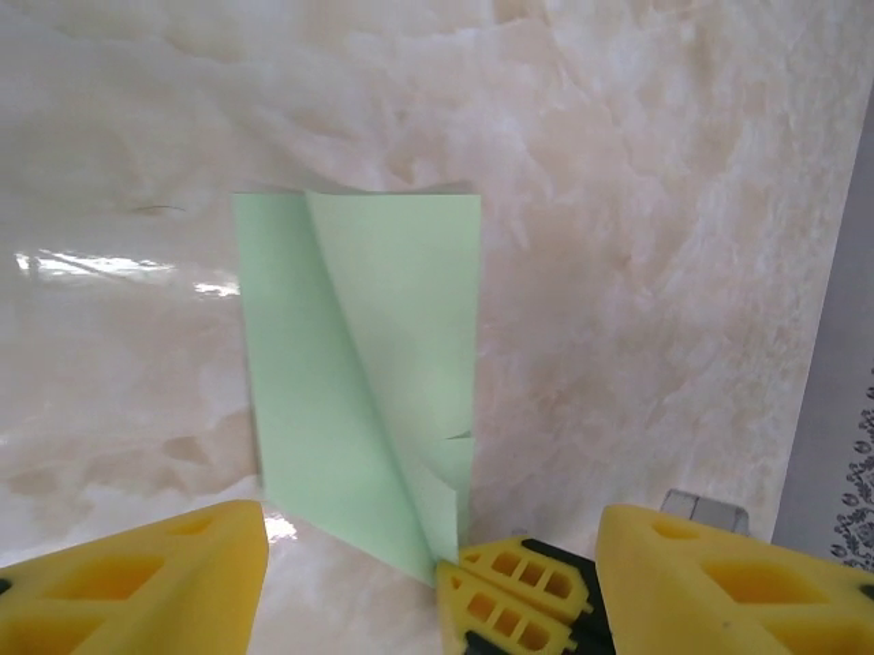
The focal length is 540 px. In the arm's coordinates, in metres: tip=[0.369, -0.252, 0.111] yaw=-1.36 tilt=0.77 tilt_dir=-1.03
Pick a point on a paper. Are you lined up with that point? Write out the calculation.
Paper: pixel (355, 369)
Spot straight below the gripper: (222, 391)
Error right in the picture: about 0.047 m
Error up in the picture: about -0.002 m
Picture right, in the arm's axes = (cos(yaw), sin(yaw)) = (cos(-1.36), sin(-1.36)) = (0.209, -0.978)
Picture up, in the arm's axes = (-sin(yaw), cos(yaw)) = (0.978, 0.209)
Move = error right * picture right + error up * picture up = 0.047 * (0.209, -0.978) + (-0.002) * (0.978, 0.209) = (0.008, -0.046) m
New position = tip + move = (0.369, -0.252) + (0.008, -0.046) = (0.377, -0.298) m
Length of the move = sqrt(0.008^2 + (-0.046)^2) = 0.047 m
Lined up (within 0.02 m)? 0.047 >= 0.02, so no
